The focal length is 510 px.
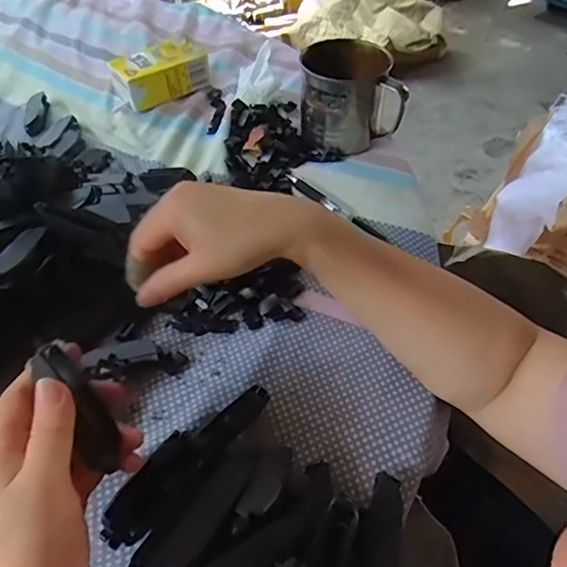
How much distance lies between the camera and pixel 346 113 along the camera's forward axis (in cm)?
52.5

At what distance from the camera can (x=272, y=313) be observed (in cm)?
41.7

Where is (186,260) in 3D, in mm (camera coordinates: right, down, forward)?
(-62, -14, 324)

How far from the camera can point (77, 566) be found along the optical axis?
0.248m

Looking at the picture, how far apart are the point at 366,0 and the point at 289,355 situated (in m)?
2.436

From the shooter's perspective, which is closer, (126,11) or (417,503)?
(417,503)

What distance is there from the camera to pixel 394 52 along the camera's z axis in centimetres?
224.6

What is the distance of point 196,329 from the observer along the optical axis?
1.342ft

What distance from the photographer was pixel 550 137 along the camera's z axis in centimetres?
109.3

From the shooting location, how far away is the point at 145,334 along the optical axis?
1.351ft

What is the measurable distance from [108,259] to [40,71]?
440mm

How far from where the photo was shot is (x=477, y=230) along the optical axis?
4.037 ft

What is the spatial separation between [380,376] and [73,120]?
45.8cm

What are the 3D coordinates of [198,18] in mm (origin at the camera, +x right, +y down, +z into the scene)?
(-132, -411, 797)

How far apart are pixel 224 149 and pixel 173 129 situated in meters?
0.086

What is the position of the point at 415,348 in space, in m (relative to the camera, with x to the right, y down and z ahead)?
(0.091, 0.044, 0.351)

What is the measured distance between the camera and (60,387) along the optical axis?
0.856 feet

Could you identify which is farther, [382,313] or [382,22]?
[382,22]

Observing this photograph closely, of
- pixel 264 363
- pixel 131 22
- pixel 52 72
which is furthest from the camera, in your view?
pixel 131 22

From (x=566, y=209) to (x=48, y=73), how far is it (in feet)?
2.729

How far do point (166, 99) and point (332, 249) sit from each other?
16.25 inches

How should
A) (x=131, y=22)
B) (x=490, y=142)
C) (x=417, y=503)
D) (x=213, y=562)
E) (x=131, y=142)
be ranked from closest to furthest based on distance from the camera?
(x=213, y=562) → (x=417, y=503) → (x=131, y=142) → (x=131, y=22) → (x=490, y=142)
